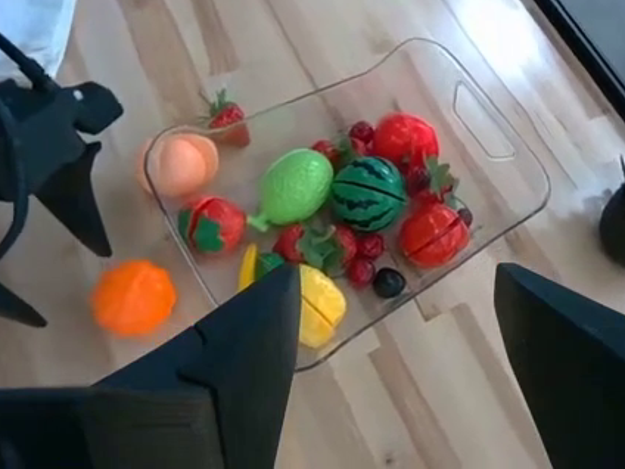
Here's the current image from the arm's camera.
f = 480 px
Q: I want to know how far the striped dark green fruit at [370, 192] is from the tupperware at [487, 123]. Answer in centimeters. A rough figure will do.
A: 20 centimeters
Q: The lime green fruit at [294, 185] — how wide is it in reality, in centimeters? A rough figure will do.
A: 5 centimeters
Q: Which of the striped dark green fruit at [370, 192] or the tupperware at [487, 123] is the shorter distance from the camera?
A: The striped dark green fruit
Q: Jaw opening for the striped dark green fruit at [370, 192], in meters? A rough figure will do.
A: 0.06 meters
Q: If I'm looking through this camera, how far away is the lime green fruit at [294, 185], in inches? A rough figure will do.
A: 15 inches
